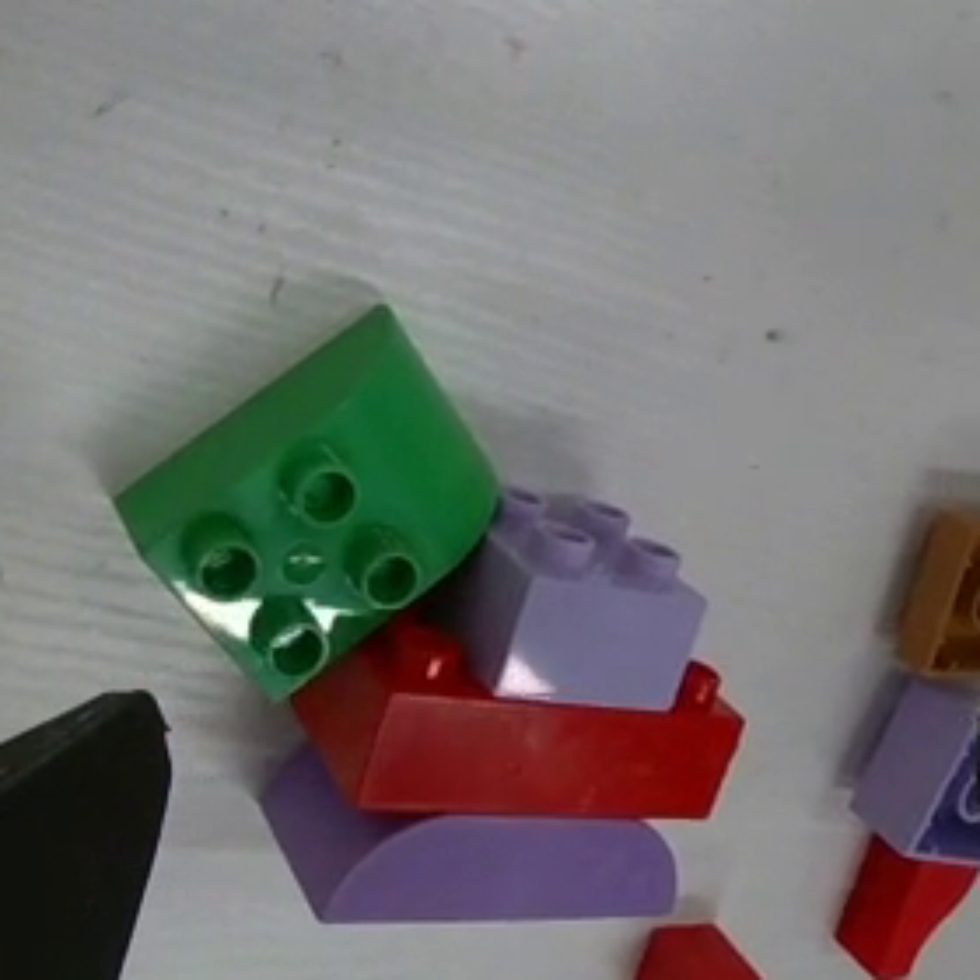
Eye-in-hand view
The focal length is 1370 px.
In camera directions, the red lego at [407, 729] must be moved to the purple lego at [362, 866] by 0.3 inches to the left, 0.8 inches down and 0.2 inches forward.
Measured along the camera's axes, the move that sends the purple lego at [362, 866] to where the dark green lego at [337, 491] is comes to 0.0 inches to the left, 2.1 inches up and 0.5 inches back.
